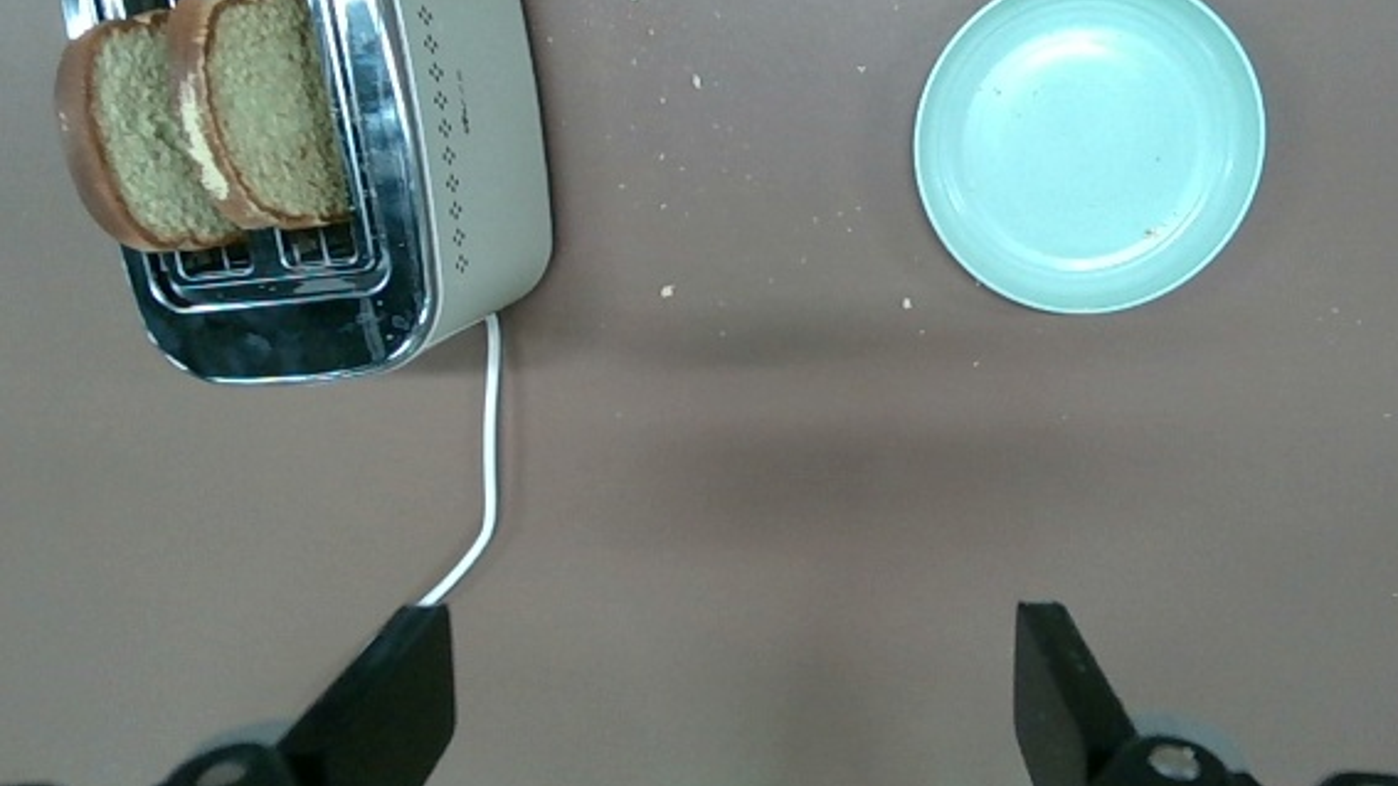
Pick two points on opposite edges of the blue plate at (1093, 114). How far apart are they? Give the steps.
Real size: about 19.7 cm
Edge pixels: (915, 140), (1263, 140)
Size in pixels = 1263 - 915 = 348 px
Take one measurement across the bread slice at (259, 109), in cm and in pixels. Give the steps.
Real size: about 6.3 cm
Edge pixels: (181, 126), (326, 95)
Size in pixels = sqrt((326 - 181)^2 + (126 - 95)^2) = 148 px
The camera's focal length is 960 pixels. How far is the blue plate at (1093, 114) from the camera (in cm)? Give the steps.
Depth = focal length * real size / size in pixels = 960 * 19.7 / 348 = 54.3 cm
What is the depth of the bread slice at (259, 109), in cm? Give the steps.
Depth = focal length * real size / size in pixels = 960 * 6.3 / 148 = 40.9 cm
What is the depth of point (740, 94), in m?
0.580
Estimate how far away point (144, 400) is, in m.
0.654
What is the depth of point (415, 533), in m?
0.654
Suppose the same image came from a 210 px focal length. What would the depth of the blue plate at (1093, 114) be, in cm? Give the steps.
Depth = focal length * real size / size in pixels = 210 * 19.7 / 348 = 11.9 cm
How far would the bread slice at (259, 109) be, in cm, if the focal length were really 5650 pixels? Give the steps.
Depth = focal length * real size / size in pixels = 5650 * 6.3 / 148 = 240.5 cm
